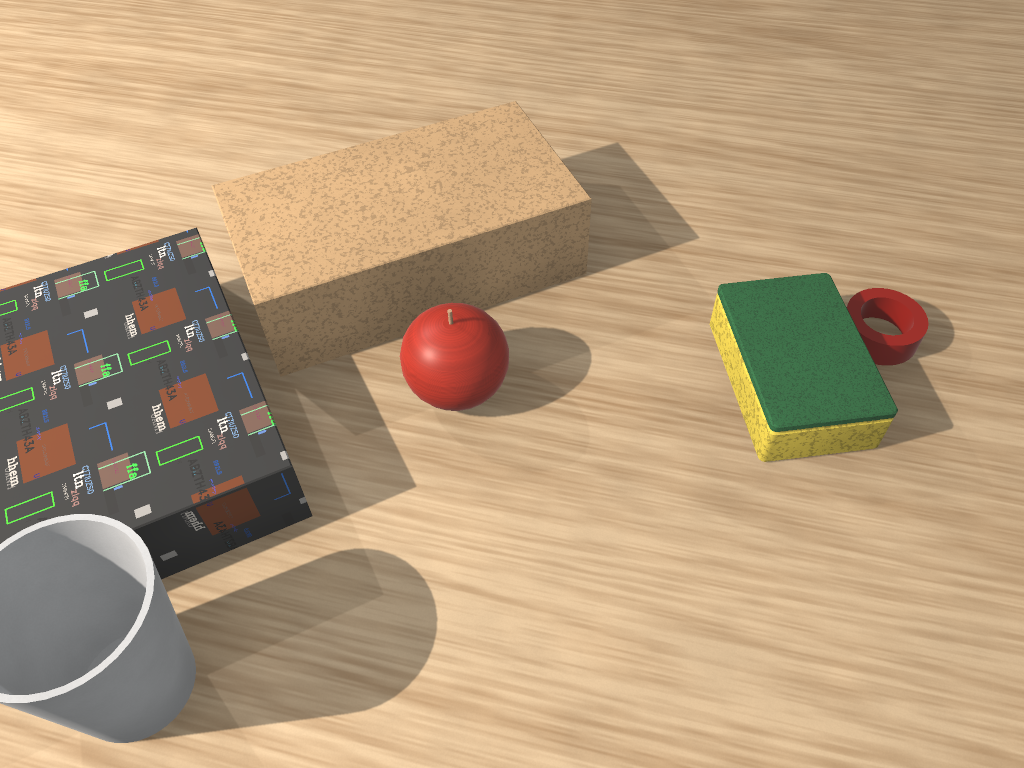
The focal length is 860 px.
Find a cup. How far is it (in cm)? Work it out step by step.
Location: (81, 621)
Endpoints: (97, 515), (97, 737)
Size in the image = 737 - 515 = 222 px
True size ≈ 9.9 cm
Depth = focal length · true size / size in the image = 860 · 9.9 / 222 = 38.4 cm
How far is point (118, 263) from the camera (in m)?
0.53
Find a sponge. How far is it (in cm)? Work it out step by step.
Location: (799, 368)
Endpoints: (771, 279), (834, 452)
Size in the image = √((834 - 771)² + (452 - 279)²) = 184 px
True size ≈ 11.4 cm
Depth = focal length · true size / size in the image = 860 · 11.4 / 184 = 53.3 cm
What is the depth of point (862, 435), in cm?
48.6
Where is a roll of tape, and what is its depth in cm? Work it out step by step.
Location: (894, 314)
Endpoints: (875, 288), (909, 357)
Size in the image = √((909 - 875)² + (357 - 288)²) = 77 px
True size ≈ 5.0 cm
Depth = focal length · true size / size in the image = 860 · 5.0 / 77 = 55.8 cm
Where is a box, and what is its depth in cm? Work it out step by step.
Location: (403, 232)
Endpoints: (246, 281), (570, 172)
Size in the image = √((570 - 246)² + (281 - 172)²) = 342 px
True size ≈ 21.3 cm
Depth = focal length · true size / size in the image = 860 · 21.3 / 342 = 53.6 cm
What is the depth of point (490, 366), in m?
0.49
